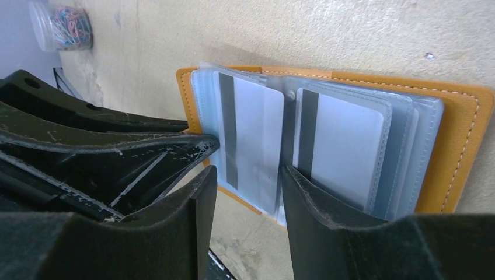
distance, fingertips to the tan-brown leather-like bifold card holder near (468, 99) = 10.4 centimetres
